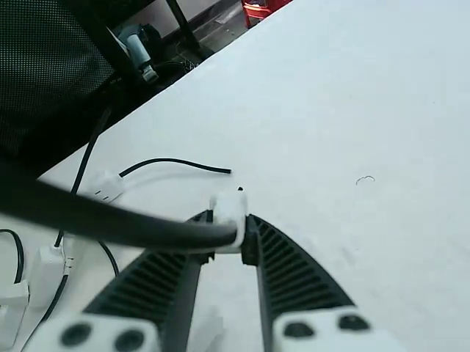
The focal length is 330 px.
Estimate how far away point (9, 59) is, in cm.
51.3
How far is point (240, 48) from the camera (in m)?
0.43
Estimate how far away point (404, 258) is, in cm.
21.9
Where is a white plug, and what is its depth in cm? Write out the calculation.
Location: (106, 187)
Endpoints: (94, 180), (119, 195)
Size in pixels = sqrt((119 - 94)**2 + (195 - 180)**2) = 29 px
Physical size ~ 2.9 cm
Depth = focal length * physical size / size in pixels = 330 * 2.9 / 29 = 33.0 cm
